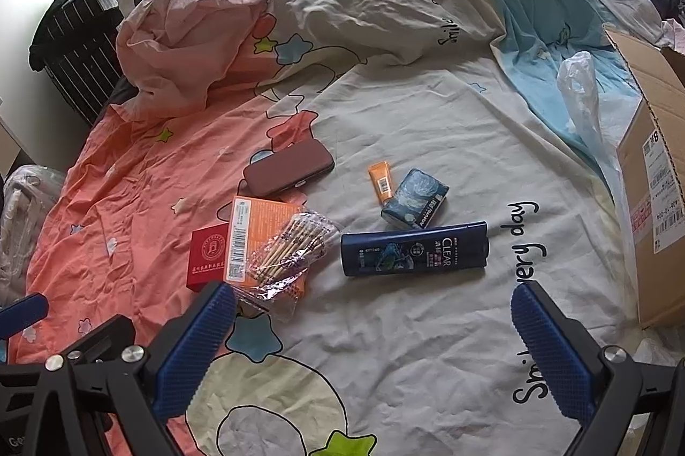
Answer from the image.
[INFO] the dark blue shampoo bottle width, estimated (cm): 3.9
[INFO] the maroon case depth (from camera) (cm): 39.6
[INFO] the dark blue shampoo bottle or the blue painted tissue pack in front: dark blue shampoo bottle
